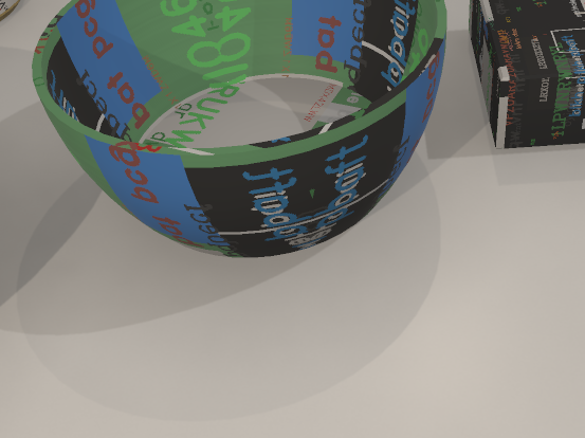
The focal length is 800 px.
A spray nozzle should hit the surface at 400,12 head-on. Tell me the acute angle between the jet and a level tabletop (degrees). 11
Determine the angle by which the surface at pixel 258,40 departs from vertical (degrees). 24
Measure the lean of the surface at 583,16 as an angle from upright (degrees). 90
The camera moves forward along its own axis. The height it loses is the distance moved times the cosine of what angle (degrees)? 47
